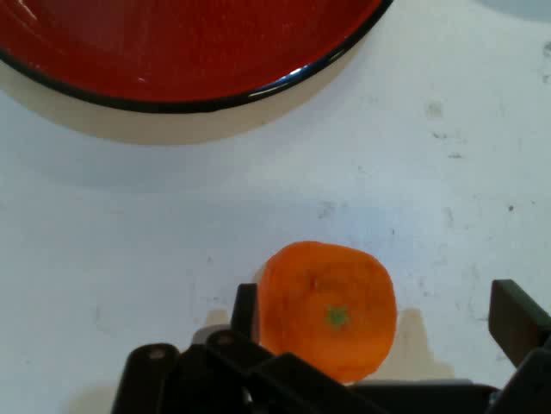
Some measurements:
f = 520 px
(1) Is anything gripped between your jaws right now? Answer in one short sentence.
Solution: No, your jaws are open around an orange fruit but not closed on it.
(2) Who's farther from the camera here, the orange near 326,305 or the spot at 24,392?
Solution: The spot at 24,392 is more distant.
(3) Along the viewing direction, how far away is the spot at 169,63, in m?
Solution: I'd say 0.264 metres.
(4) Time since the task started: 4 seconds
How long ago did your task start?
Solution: 4 seconds ago
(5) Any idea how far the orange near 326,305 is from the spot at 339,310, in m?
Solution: Just about 0.005 metres.
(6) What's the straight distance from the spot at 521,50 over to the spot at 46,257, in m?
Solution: It comes to 0.262 metres.
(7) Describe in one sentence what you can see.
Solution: An orange fruit sits on a white surface between the open black jaws of the gripper, with part of a red dish with a black rim at the top.
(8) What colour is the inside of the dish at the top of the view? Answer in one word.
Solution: Red
